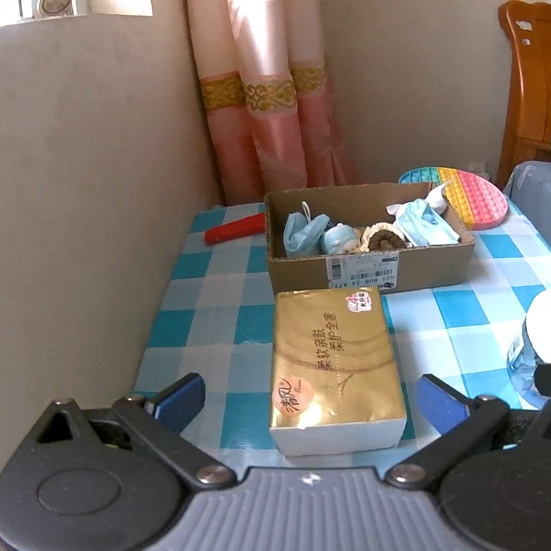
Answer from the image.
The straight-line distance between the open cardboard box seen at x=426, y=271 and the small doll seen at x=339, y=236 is 4.2 inches.
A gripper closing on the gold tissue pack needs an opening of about 3.6 inches.
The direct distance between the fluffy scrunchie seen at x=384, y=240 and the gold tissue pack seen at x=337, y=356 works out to 7.4 inches.
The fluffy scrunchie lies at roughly 14.9 inches from the camera.
